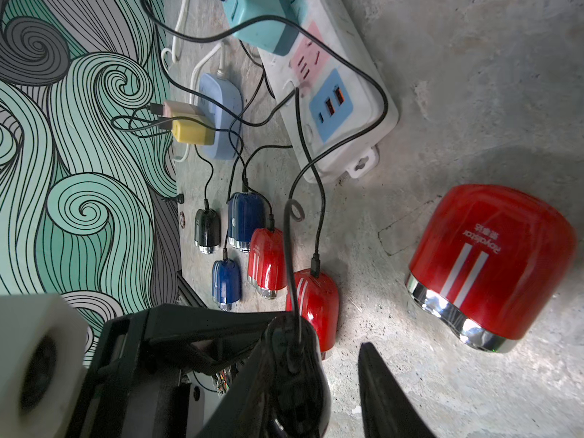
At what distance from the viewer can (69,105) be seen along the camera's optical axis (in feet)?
1.846

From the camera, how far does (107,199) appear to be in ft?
2.048

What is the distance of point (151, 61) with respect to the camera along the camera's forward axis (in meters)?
0.635

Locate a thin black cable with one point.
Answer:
(287, 266)

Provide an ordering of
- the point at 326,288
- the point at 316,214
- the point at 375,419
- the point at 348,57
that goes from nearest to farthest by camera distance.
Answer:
1. the point at 375,419
2. the point at 348,57
3. the point at 326,288
4. the point at 316,214

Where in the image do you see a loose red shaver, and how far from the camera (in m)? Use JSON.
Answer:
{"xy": [491, 266], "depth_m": 0.100}

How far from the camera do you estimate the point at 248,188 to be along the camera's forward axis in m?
0.315

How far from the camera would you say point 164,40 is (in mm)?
640

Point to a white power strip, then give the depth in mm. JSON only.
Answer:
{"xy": [332, 114], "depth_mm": 166}

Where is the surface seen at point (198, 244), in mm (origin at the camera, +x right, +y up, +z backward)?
(-159, -40, -437)

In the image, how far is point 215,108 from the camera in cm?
32.5

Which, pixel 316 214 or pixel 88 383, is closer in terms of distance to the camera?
pixel 88 383

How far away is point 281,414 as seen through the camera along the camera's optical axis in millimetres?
104

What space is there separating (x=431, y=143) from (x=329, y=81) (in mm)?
78

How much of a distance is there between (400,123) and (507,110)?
5.6 cm

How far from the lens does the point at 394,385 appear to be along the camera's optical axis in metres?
0.070

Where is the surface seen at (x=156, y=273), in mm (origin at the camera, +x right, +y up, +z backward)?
(-371, -140, -711)

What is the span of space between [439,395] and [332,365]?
9.8 cm

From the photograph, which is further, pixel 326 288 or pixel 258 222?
pixel 258 222

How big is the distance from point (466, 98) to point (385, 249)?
9.8 cm
